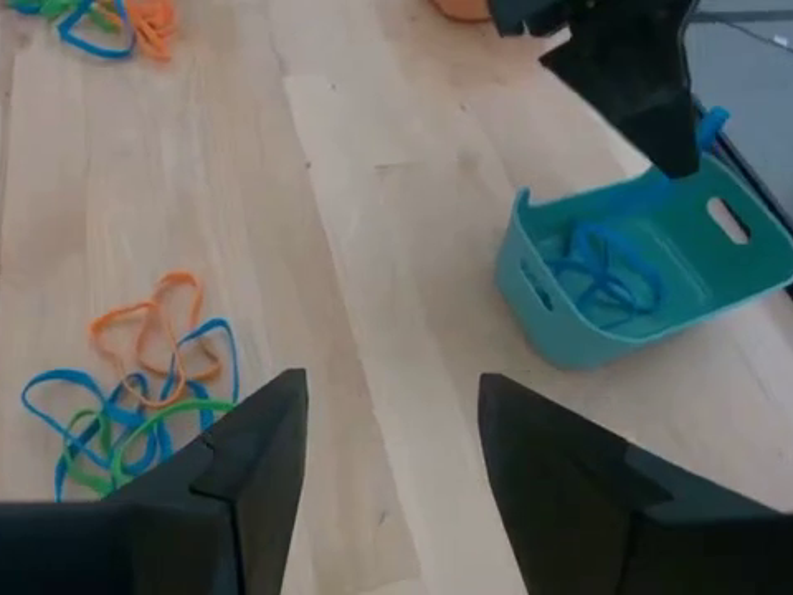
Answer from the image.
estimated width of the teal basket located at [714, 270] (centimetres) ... 9.9
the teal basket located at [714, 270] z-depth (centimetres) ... 33.6
